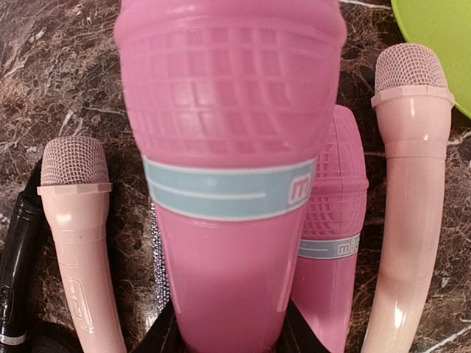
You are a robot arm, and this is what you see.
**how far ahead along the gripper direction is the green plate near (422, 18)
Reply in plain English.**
About 105 millimeters, forward only.

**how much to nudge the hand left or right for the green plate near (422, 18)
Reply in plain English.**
Roughly 148 millimeters to the right for the green plate near (422, 18).

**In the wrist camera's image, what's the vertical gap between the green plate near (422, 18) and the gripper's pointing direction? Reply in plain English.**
Should be 143 millimeters up.

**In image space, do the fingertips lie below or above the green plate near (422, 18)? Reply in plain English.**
The fingertips appear below the green plate near (422, 18) in the camera image.

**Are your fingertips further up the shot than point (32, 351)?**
Yes.

